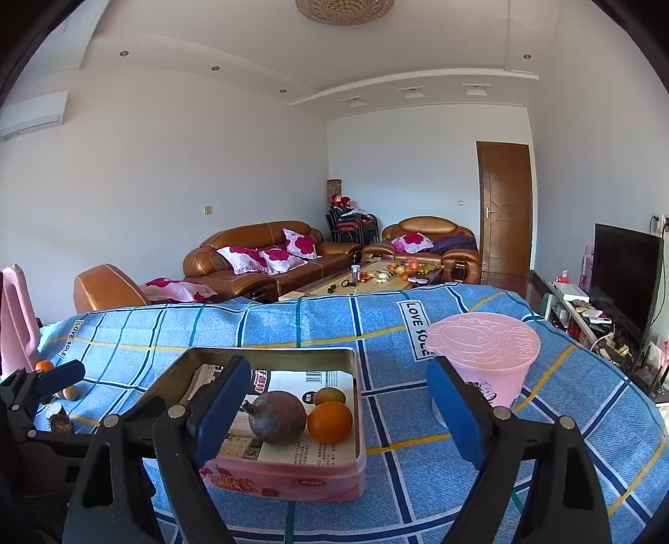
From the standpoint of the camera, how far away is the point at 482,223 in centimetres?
351.1

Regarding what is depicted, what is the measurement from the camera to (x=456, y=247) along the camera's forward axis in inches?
120.37

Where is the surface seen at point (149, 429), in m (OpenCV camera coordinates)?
(-0.065, 0.049, 0.061)

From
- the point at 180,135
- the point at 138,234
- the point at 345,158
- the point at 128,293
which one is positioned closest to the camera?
the point at 128,293

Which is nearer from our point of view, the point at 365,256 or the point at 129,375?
the point at 129,375

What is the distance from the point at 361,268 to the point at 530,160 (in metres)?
3.47

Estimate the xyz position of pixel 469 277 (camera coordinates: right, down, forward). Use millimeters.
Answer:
(1585, -132, 2802)

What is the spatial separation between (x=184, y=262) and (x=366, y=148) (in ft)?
11.35

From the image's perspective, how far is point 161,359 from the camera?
29.8 cm

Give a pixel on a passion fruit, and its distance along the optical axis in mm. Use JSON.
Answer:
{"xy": [276, 416], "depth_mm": 176}

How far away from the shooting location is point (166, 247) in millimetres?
2122

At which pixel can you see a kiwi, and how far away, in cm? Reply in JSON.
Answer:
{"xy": [329, 396], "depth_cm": 22.8}

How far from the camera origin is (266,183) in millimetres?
3198

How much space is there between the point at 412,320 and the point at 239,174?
314.2cm

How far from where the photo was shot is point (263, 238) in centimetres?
288.2

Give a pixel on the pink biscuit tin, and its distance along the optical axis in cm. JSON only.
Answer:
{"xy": [293, 473], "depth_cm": 12.5}

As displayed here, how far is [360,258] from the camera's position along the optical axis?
11.805ft

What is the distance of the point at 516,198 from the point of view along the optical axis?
10.288ft

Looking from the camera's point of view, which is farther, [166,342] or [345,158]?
[345,158]

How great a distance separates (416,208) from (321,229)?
1.64 m
